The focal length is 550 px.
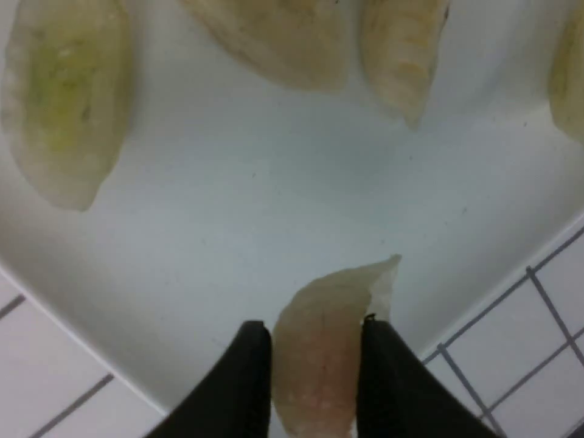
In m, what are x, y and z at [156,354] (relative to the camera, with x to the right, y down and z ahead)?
(-0.046, 0.046, 0.188)

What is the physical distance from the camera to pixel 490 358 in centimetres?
22.9

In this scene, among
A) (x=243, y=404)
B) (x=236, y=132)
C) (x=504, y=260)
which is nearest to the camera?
(x=243, y=404)

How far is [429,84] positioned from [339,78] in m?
0.03

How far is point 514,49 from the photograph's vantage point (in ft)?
0.63

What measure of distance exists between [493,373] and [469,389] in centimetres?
1.2

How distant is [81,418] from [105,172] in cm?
9.1

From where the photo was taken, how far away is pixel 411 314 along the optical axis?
208 mm

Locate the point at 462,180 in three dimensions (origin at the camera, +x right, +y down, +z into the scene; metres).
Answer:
(0.063, -0.014, 0.202)

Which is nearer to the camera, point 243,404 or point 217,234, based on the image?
point 243,404

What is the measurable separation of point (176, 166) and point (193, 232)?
23mm

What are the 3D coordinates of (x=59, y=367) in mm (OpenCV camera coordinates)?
(-76, 49, 183)

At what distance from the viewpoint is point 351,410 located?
0.371 feet

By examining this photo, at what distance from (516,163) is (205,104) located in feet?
0.38

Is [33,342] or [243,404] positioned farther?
[33,342]

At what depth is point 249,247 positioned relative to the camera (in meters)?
0.19

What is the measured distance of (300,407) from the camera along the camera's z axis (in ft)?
0.37

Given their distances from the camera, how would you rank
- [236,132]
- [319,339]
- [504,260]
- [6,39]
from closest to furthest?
[319,339]
[6,39]
[236,132]
[504,260]

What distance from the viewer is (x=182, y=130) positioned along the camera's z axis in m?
0.17

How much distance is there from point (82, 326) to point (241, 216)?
0.201ft

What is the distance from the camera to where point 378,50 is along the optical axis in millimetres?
163

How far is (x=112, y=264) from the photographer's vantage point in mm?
178
